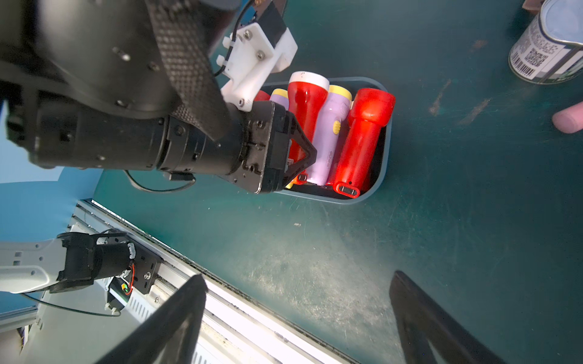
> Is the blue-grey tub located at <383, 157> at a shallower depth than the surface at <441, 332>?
no
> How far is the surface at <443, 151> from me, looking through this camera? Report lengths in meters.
0.279 m, roughly.
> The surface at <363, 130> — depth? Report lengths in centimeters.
24.3 cm or so.
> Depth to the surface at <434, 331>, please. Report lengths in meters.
Around 0.067 m.
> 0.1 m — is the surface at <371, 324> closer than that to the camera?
no
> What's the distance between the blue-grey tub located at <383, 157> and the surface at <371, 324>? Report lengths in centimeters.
About 20.2 cm, straight-line.
